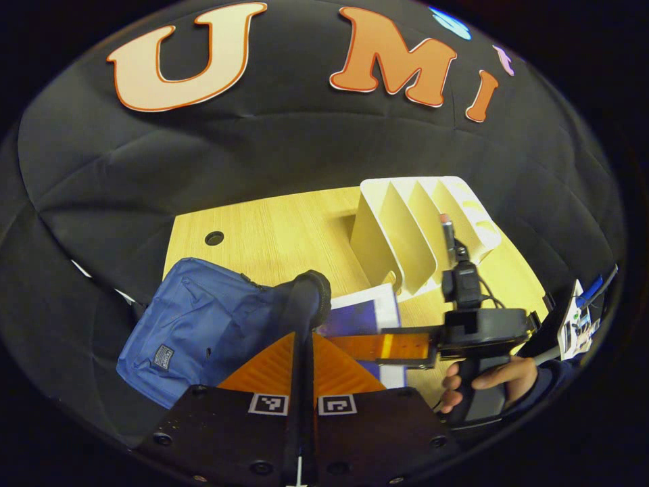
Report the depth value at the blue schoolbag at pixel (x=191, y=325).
11.3 in
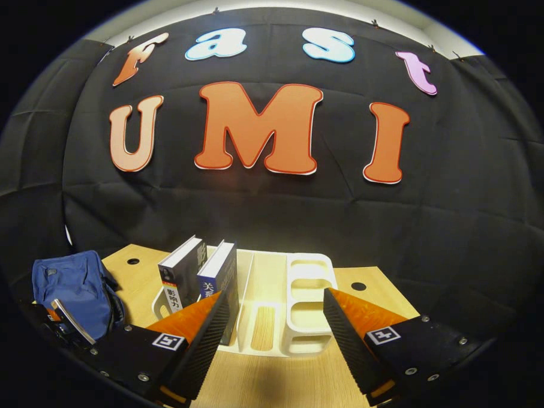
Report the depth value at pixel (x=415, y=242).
22.9 in
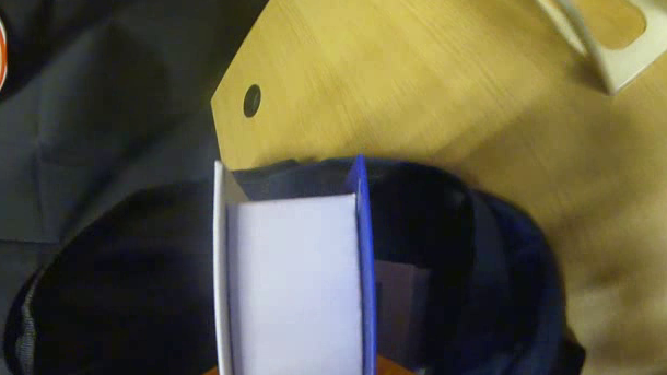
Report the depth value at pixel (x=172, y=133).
23.1 in
